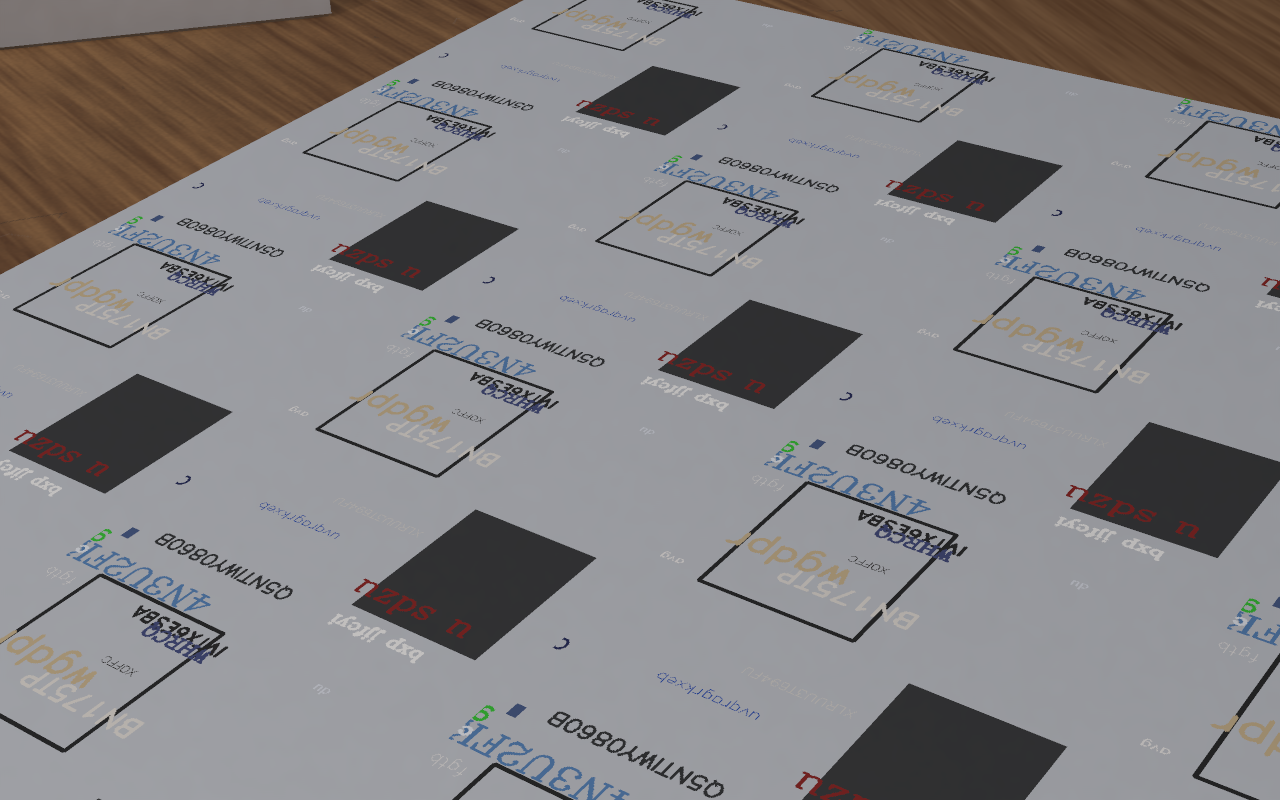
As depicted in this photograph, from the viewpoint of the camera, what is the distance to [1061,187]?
13.03 inches

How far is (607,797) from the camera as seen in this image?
0.716 feet

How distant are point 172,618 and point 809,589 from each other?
2.97 inches

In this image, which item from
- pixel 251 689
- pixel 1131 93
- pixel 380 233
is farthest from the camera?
pixel 1131 93

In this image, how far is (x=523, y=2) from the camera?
40.9 centimetres

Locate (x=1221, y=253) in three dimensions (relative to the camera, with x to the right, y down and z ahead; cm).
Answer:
(8.6, -2.2, 31.0)

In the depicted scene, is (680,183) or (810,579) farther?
(680,183)

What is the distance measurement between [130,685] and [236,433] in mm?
52

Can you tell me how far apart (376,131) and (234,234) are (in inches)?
1.61

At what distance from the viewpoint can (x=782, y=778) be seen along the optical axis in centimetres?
21.9

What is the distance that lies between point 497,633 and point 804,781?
43 millimetres

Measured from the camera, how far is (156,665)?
0.240m

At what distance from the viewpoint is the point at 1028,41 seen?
38.4cm

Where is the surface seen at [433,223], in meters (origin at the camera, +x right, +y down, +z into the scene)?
(-0.033, -0.028, 0.331)

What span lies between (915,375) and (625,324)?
0.142 ft

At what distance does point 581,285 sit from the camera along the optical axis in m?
0.312

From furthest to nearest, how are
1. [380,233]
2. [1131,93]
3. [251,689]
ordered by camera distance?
[1131,93]
[380,233]
[251,689]

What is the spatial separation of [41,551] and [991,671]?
0.118 m

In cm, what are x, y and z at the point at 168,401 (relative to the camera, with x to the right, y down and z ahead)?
(-6.5, 0.0, 28.9)

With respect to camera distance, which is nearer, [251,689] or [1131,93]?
[251,689]

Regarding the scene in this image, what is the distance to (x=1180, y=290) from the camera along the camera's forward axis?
30.2 cm

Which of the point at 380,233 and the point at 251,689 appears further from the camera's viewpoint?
the point at 380,233

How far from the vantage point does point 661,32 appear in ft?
1.289
